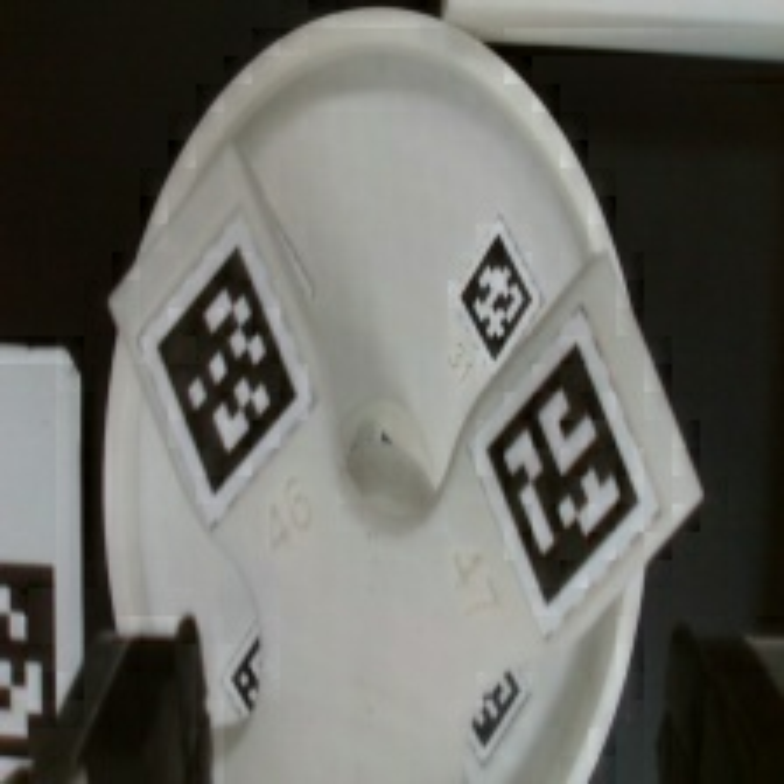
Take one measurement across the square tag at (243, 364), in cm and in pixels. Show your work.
Physical span ≈ 2.7 cm
Edge pixels: (157, 398), (291, 346)
Apparent span = sqrt((291 - 157)^2 + (398 - 346)^2) = 144 px
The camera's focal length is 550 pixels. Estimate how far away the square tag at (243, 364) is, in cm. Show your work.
Depth = focal length * physical span / apparent span = 550 * 2.7 / 144 = 10.3 cm
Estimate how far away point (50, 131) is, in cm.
21.3
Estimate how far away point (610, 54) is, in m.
0.21
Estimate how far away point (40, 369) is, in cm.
21.9
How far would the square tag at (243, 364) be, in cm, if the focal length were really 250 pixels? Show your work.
Depth = focal length * physical span / apparent span = 250 * 2.7 / 144 = 4.7 cm
